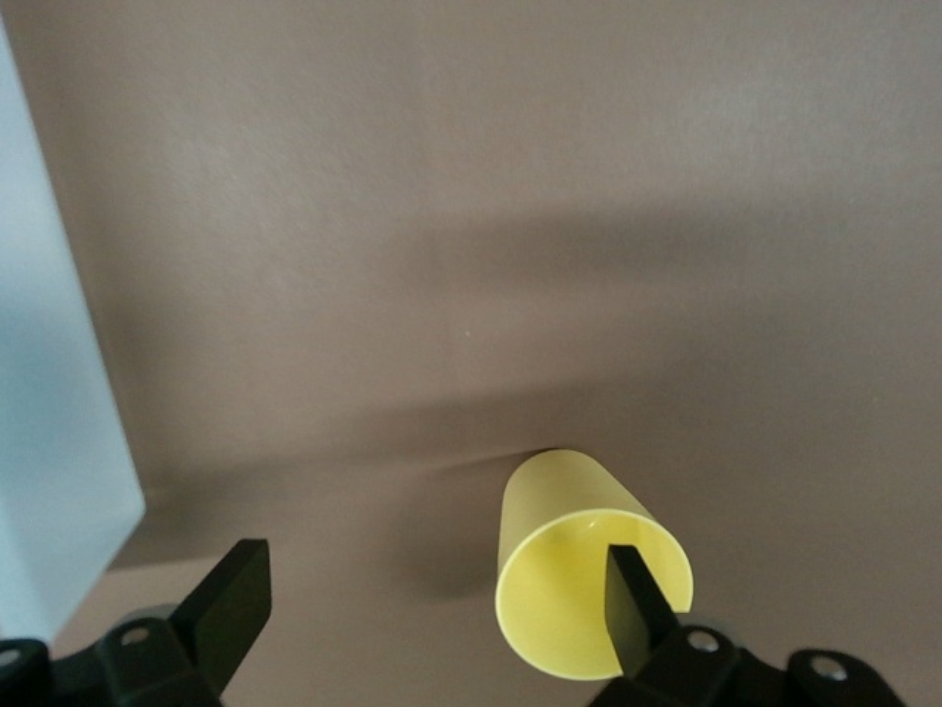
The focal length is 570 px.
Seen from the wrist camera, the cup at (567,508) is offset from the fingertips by four centimetres to the right.
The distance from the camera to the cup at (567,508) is twenty-one centimetres.
